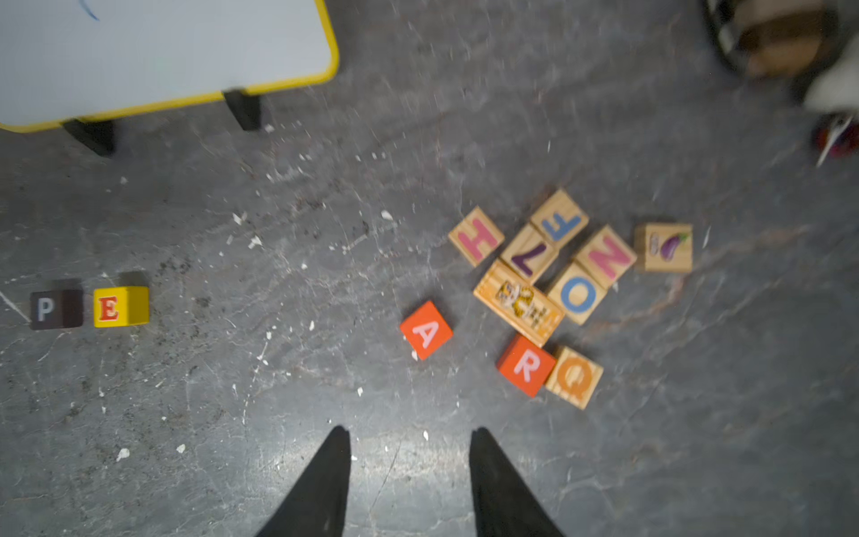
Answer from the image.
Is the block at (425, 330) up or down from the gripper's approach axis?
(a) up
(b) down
b
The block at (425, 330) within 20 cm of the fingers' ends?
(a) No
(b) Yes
b
